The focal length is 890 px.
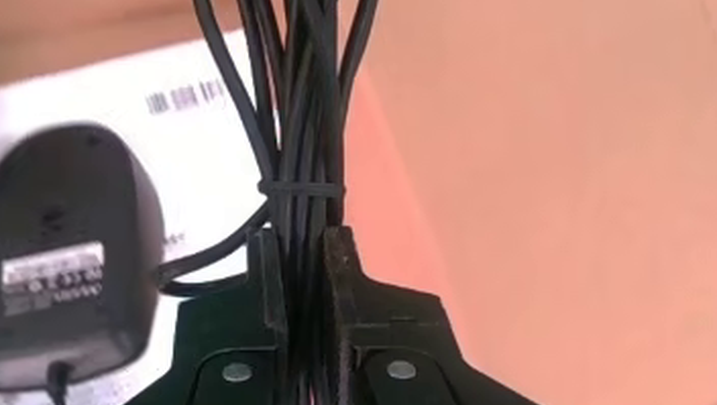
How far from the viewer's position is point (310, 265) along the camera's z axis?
147mm

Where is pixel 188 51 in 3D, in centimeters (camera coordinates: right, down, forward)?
(-7.1, -6.2, 36.4)

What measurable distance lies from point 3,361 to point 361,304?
18.2 centimetres

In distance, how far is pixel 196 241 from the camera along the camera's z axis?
343 mm

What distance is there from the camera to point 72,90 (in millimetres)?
335

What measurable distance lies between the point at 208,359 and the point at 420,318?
0.103 feet

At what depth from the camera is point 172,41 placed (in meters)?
0.358

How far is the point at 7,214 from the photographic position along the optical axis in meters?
0.278

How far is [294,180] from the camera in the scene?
0.147 meters

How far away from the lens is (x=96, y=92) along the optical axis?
0.340 meters

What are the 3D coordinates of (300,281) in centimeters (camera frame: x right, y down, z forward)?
(-1.0, 1.3, 14.7)

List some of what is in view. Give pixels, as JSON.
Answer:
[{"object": "box lid", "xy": [597, 117]}, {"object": "mouse", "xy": [62, 257]}, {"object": "cord", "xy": [304, 55]}]

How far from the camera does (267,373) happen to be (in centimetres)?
11.4

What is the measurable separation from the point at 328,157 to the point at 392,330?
0.115 ft
